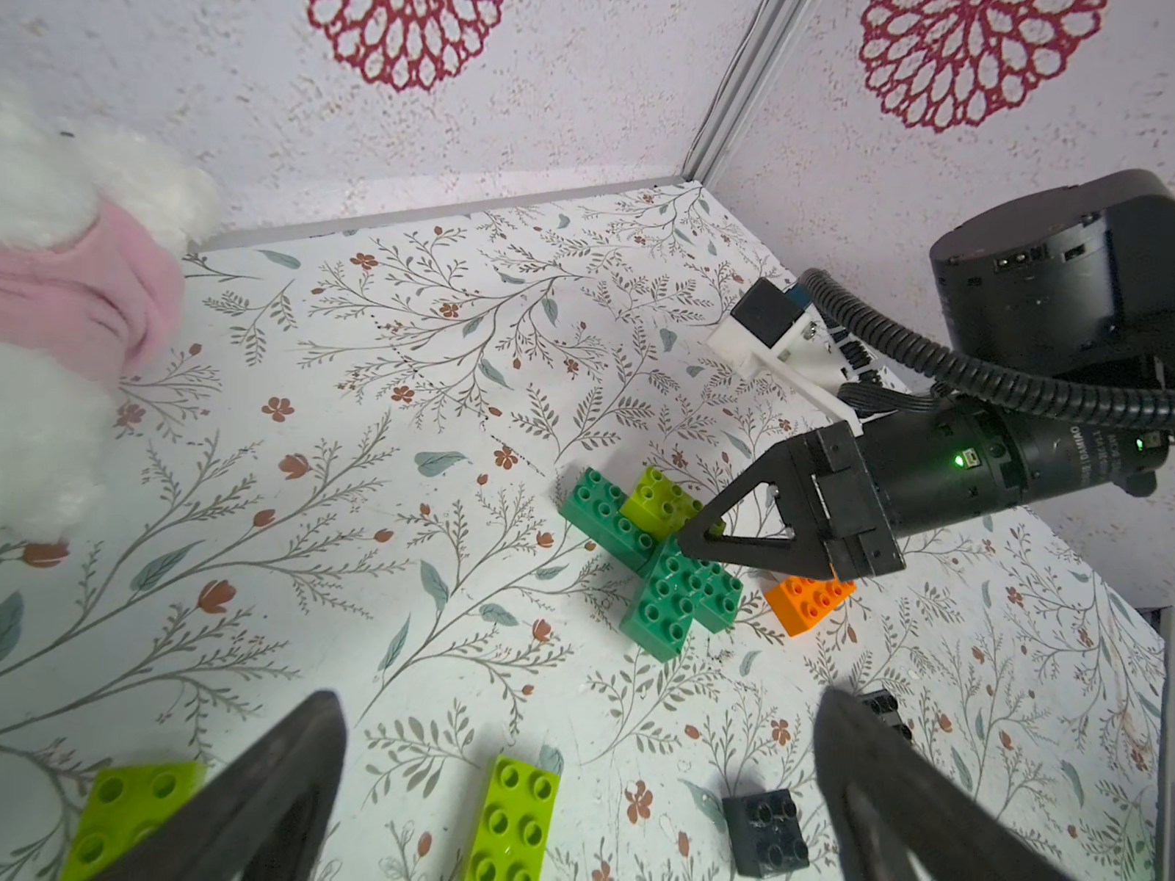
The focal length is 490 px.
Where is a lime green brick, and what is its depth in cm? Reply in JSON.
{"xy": [515, 818], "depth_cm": 22.0}
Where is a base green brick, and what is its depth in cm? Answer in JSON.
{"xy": [593, 503], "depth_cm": 32.3}
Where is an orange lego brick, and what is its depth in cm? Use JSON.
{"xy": [804, 600], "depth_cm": 34.3}
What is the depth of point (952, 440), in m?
0.219
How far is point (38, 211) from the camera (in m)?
0.178
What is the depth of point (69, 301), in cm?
20.4
